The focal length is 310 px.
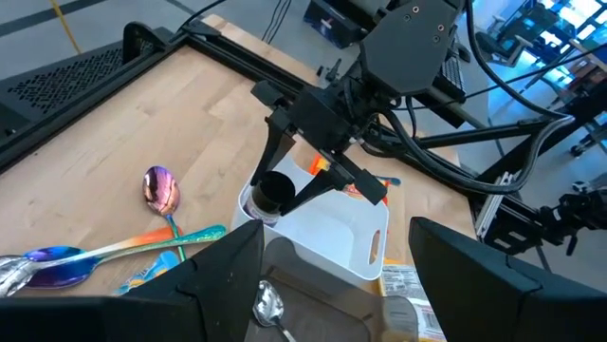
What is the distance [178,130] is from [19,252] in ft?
0.803

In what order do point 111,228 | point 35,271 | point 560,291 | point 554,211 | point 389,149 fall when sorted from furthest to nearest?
point 554,211 > point 389,149 > point 111,228 > point 35,271 > point 560,291

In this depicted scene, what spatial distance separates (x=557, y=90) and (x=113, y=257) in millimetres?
5570

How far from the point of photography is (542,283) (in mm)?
60

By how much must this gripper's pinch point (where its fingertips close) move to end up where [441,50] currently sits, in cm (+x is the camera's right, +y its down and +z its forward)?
(9.7, -11.6, 13.1)

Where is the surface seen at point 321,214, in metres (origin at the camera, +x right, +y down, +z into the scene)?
(0.024, 0.063, 0.489)

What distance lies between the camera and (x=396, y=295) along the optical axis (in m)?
0.422

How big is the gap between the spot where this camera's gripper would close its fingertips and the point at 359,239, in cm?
37.6

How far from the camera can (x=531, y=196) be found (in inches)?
111.94

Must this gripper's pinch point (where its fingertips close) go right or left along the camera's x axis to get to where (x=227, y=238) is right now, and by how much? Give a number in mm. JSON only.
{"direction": "left", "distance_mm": 32}

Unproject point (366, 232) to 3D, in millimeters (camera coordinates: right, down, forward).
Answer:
(91, 87, 459)

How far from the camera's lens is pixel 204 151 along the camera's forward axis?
1.550 feet

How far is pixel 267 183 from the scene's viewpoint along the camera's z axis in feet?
1.099

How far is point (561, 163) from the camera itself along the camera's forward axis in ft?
12.261

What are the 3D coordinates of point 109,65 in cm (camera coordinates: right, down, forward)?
(-55.7, -30.9, 86.2)

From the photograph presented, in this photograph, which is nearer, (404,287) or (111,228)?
(111,228)

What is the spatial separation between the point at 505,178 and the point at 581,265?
2.671 metres

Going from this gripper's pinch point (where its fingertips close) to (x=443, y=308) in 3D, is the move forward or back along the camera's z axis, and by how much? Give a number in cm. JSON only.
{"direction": "back", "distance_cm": 2.5}

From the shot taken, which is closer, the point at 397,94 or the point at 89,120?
the point at 397,94

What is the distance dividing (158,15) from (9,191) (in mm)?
2261

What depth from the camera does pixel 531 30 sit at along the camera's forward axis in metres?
4.013

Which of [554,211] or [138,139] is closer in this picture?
[138,139]

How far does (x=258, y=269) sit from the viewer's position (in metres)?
0.097

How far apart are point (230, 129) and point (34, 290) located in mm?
330

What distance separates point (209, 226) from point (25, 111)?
605mm

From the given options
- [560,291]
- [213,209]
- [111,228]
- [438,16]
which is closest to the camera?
[560,291]

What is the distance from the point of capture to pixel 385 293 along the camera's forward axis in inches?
16.85
